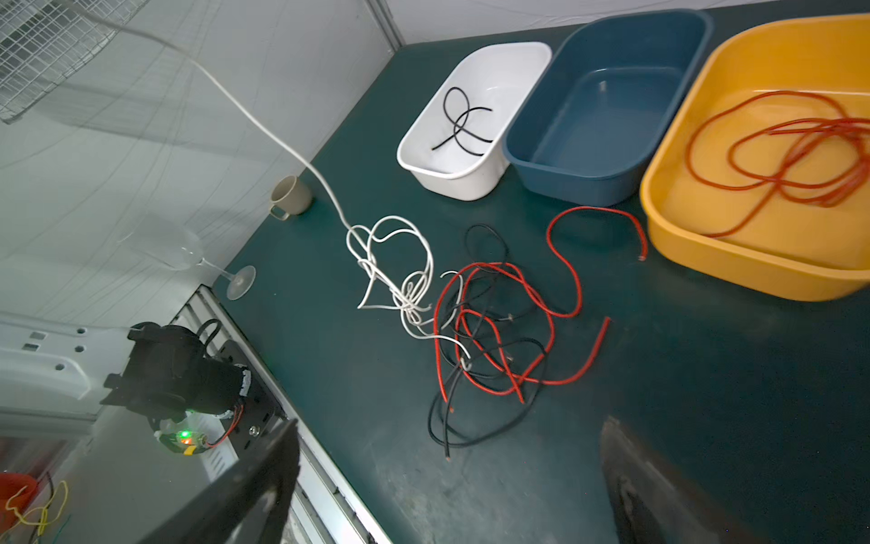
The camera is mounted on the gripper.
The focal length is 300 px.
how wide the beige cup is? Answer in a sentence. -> The span of the beige cup from edge to edge is 9.4 centimeters.
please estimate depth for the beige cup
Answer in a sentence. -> From the viewpoint of this photo, the beige cup is 57.3 centimeters away.
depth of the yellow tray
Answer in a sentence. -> In camera coordinates, the yellow tray has a depth of 22.2 centimeters.
